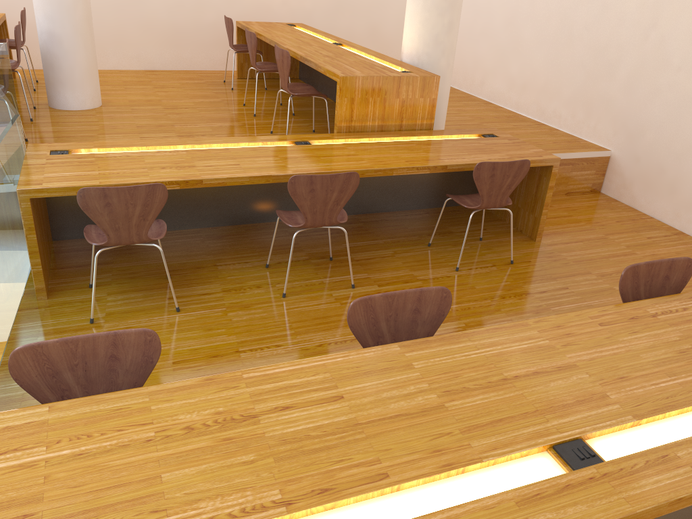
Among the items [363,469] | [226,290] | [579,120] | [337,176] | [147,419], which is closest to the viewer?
[363,469]

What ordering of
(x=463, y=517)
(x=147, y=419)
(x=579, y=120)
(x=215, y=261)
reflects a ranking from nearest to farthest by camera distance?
(x=463, y=517)
(x=147, y=419)
(x=215, y=261)
(x=579, y=120)

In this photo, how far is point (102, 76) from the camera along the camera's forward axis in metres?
6.37

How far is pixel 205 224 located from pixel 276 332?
134cm

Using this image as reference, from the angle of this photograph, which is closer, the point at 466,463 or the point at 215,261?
the point at 466,463

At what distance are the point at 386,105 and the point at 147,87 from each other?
304cm

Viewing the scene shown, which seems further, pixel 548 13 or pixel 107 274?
pixel 548 13

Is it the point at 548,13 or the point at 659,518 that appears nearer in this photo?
the point at 659,518

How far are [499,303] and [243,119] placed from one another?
2.90 metres

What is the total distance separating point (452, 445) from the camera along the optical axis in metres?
1.50

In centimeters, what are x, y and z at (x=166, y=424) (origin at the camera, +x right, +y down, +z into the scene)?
(-45, 41, 150)

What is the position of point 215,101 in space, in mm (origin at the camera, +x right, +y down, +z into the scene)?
(-1237, -1501, 5700)

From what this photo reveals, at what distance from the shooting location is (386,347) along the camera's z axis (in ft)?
6.11

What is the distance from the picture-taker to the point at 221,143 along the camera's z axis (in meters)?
3.69

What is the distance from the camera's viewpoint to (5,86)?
3.26 metres

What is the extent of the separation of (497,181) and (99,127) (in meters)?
3.07

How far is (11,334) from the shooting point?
9.18ft

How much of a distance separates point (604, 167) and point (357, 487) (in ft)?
15.0

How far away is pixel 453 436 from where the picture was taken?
1.53m

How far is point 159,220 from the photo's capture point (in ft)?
10.2

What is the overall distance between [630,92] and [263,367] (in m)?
4.38

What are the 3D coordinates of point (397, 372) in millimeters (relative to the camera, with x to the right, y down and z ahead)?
(149, 331, 1752)

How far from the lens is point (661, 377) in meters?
1.82
